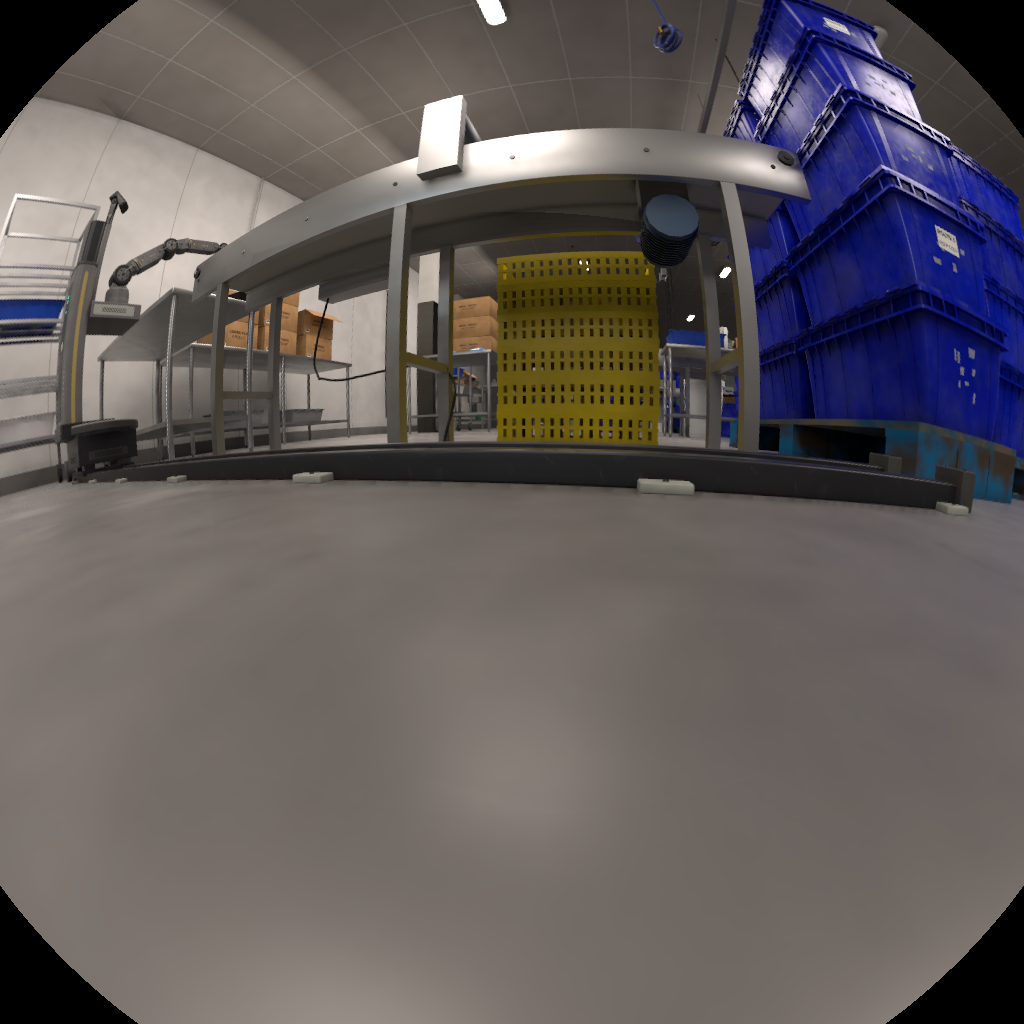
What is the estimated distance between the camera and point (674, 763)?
2.52 inches

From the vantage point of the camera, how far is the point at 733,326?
32.886ft

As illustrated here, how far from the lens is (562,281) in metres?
1.232

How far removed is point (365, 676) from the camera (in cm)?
9.6

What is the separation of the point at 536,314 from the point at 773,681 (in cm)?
143.2

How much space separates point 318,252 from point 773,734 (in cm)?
177.3

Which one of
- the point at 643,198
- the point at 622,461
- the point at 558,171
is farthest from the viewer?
the point at 643,198

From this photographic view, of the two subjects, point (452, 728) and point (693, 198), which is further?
point (693, 198)

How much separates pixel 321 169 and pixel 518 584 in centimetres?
584.4

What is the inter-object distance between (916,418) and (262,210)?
611.7 centimetres

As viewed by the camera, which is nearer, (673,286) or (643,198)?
(643,198)

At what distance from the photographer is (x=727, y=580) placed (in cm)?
15.7

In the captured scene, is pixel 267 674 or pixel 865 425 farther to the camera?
pixel 865 425

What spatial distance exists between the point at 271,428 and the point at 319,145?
4253mm

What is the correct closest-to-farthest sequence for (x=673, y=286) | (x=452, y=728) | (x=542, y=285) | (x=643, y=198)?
1. (x=452, y=728)
2. (x=643, y=198)
3. (x=542, y=285)
4. (x=673, y=286)

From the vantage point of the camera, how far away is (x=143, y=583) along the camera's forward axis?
0.136 metres

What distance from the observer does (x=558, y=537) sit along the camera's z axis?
231mm

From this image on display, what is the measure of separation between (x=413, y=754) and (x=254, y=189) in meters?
5.960

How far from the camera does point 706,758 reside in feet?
0.209

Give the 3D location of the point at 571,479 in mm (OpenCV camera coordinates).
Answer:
(66, -36, 421)

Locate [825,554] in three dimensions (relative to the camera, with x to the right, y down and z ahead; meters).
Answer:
(0.193, 0.026, 0.179)

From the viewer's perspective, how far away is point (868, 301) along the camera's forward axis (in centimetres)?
53.7

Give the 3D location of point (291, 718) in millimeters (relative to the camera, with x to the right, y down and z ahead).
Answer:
(-55, 52, 75)
